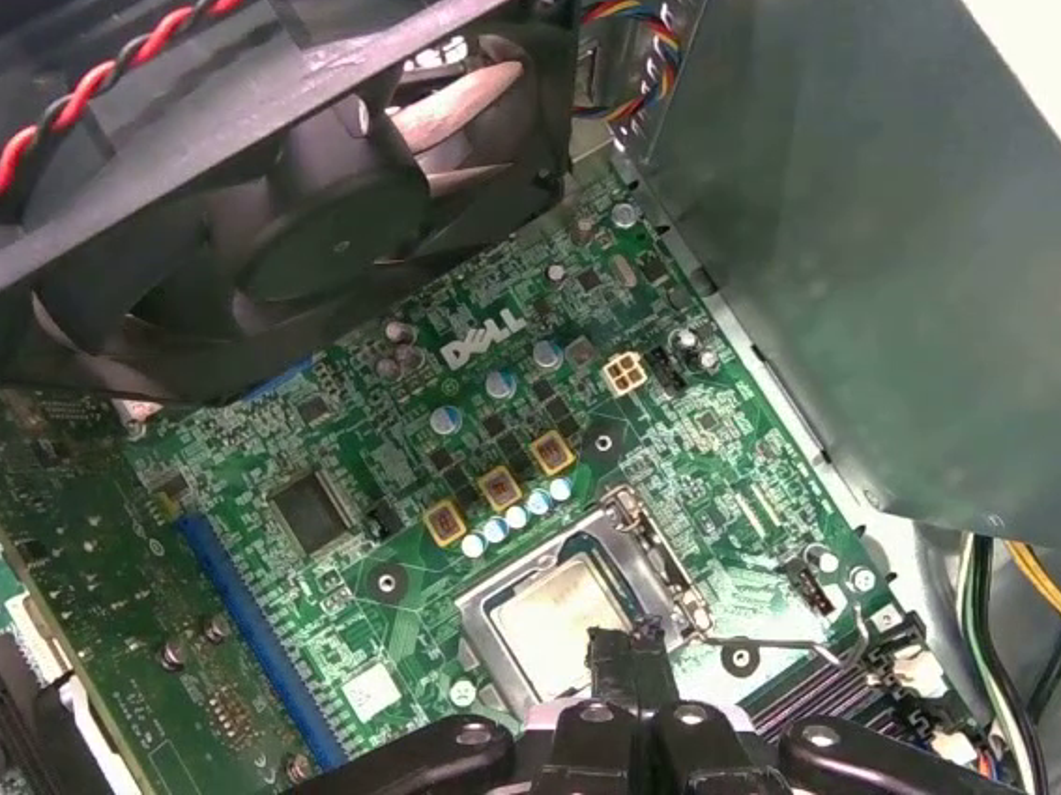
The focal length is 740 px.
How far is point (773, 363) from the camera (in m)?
0.235
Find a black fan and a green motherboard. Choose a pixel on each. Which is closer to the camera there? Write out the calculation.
Black fan: at (244, 229), depth ~ 11.1 cm
Green motherboard: at (468, 487), depth ~ 21.9 cm
Compare the depths: 11.1 < 21.9
Answer: black fan
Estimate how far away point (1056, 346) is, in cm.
11.1
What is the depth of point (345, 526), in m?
0.215
